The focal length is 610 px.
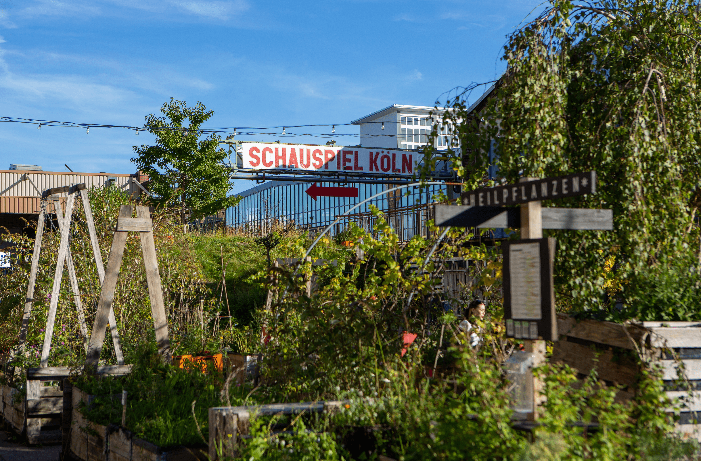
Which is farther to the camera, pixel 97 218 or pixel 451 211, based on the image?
pixel 97 218

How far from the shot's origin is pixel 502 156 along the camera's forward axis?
5.11m

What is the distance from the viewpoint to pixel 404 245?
9961 mm

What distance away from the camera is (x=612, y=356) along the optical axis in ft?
12.6

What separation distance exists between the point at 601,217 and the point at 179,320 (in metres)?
6.11

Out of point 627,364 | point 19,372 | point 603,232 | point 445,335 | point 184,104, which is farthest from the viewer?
point 184,104

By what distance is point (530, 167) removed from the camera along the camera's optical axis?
4.80m

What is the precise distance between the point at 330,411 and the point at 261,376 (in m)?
1.60

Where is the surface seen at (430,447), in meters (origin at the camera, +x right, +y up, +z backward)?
(0.40, -1.09, -3.05)

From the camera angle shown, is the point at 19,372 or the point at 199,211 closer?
the point at 19,372

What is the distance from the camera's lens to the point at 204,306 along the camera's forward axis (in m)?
9.44

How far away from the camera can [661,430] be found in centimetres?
299

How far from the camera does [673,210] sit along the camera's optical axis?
4684mm

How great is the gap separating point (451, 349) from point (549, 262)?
2.85 feet

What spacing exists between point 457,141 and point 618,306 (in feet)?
13.7

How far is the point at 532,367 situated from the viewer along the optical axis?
10.9 ft

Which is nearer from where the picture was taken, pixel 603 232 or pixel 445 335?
pixel 603 232

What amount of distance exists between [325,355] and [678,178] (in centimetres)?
310

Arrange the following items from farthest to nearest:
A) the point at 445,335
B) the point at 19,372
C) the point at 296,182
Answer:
the point at 296,182 > the point at 19,372 > the point at 445,335

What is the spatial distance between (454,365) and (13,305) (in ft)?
27.7

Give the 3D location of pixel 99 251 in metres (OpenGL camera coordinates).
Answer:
(-2.94, -0.25, -7.12)

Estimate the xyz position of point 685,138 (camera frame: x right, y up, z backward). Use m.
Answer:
(2.73, 0.75, -4.95)

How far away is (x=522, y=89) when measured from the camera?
4941 millimetres
